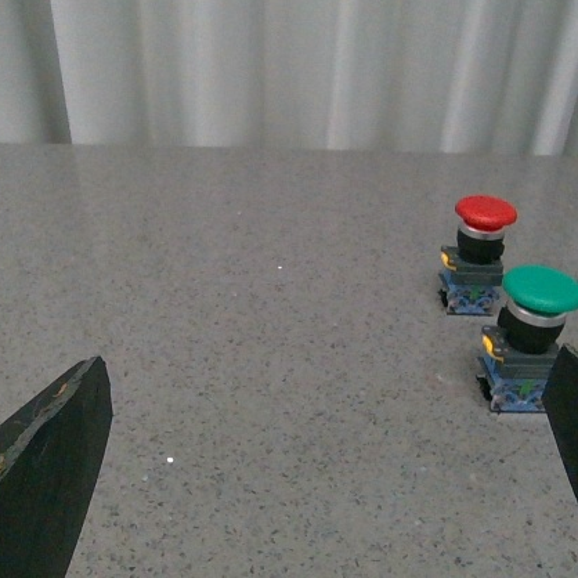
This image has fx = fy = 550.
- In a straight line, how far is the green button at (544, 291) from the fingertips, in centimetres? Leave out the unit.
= 21.2
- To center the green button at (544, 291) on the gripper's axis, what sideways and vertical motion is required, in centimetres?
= 12.7 to the right / 8.2 down
